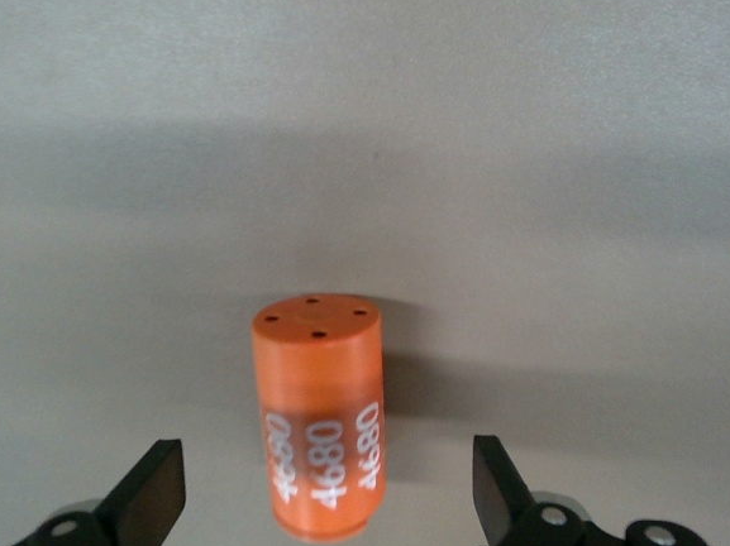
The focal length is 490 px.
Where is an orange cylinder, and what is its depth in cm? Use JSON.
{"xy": [321, 429], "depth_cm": 15.9}
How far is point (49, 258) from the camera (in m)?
0.202
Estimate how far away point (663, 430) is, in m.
0.184
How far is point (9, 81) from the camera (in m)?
0.182
